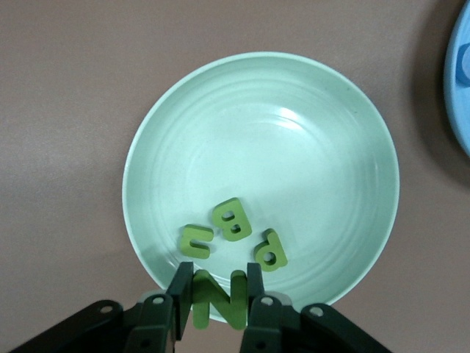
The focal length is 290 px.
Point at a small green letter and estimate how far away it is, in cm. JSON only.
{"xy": [269, 255], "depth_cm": 23.2}
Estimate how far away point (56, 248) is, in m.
0.221
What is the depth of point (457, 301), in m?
0.261
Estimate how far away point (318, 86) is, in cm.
19.8
